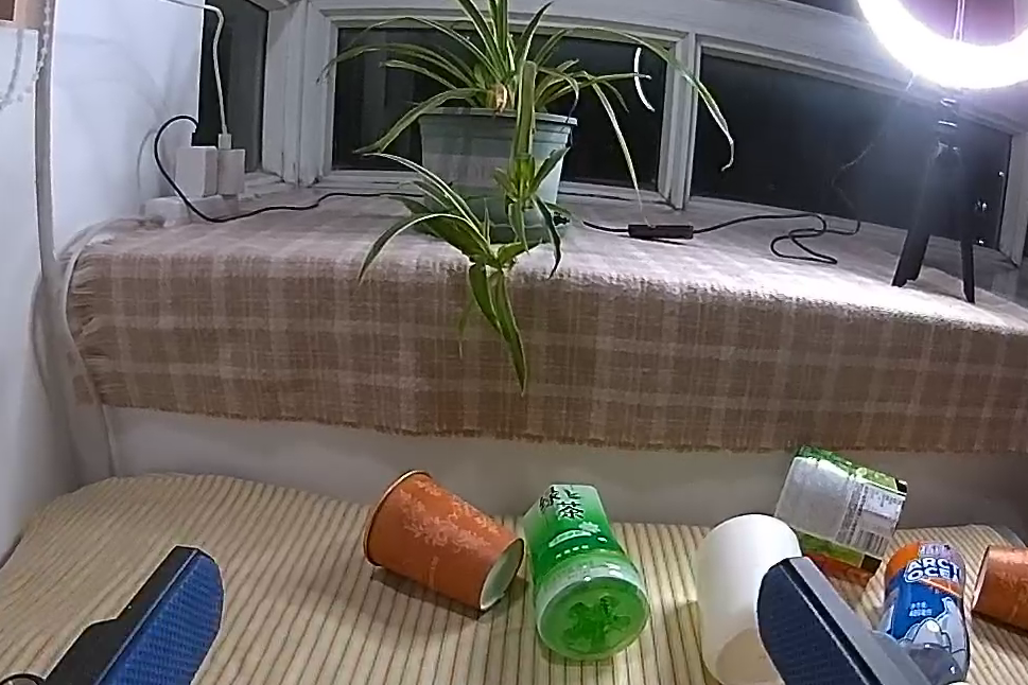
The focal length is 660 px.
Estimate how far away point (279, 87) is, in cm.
104.9
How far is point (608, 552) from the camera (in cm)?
36.1
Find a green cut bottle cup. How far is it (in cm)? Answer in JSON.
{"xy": [582, 573], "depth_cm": 34.4}
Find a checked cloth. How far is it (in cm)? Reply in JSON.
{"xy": [588, 339], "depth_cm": 47.5}
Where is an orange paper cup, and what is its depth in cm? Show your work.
Location: (445, 551)
Edge pixels: (377, 505), (510, 587)
Span in the image = sqrt((510 - 377)**2 + (587 - 505)**2) = 156 px
True span ~ 9.8 cm
Distance = focal length * true span / span in the image = 660 * 9.8 / 156 = 41.5 cm
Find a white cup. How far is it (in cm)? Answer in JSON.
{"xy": [742, 604], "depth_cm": 32.2}
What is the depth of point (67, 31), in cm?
41.8
